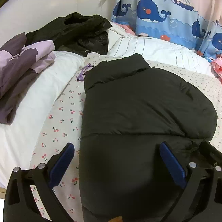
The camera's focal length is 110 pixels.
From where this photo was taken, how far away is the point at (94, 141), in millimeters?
132 mm.
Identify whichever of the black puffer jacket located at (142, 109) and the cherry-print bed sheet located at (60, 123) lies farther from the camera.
The cherry-print bed sheet.
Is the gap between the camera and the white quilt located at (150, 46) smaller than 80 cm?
Yes.
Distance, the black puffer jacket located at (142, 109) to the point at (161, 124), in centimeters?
3.3 cm.
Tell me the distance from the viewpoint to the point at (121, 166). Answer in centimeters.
10.6 cm.
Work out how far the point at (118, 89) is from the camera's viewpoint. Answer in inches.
6.7 in.
